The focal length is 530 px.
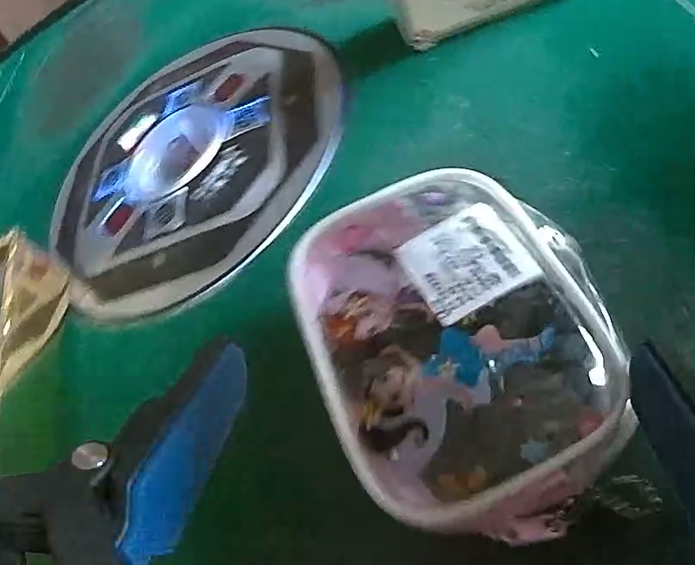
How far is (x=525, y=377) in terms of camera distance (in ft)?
0.380

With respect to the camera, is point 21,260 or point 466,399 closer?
point 466,399

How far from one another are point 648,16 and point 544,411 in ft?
0.628

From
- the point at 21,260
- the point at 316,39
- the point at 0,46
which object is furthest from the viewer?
the point at 0,46

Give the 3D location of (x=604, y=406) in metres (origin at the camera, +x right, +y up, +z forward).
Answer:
(0.056, -0.030, 0.108)

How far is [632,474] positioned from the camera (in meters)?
0.120

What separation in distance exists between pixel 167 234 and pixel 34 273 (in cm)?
6.9

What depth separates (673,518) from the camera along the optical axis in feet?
0.359

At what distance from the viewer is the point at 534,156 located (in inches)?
7.02

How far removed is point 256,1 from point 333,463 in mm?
301

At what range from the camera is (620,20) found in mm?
194

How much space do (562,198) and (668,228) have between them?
3.8 cm

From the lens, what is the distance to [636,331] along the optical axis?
5.37 inches

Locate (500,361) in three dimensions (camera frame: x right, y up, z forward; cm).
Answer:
(3.5, -1.9, 12.0)

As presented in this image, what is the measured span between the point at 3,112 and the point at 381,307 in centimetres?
49.3

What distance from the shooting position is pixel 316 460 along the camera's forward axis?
15.7 centimetres

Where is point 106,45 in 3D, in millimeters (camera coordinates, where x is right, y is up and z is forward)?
(-218, 192, 392)

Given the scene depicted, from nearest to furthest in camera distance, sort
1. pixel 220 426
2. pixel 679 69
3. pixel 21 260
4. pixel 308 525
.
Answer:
pixel 220 426 < pixel 308 525 < pixel 679 69 < pixel 21 260

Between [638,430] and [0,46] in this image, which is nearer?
[638,430]

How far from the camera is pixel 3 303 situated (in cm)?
18.9

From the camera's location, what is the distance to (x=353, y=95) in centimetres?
23.2

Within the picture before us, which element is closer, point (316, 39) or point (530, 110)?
point (530, 110)

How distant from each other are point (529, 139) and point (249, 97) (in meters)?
0.149
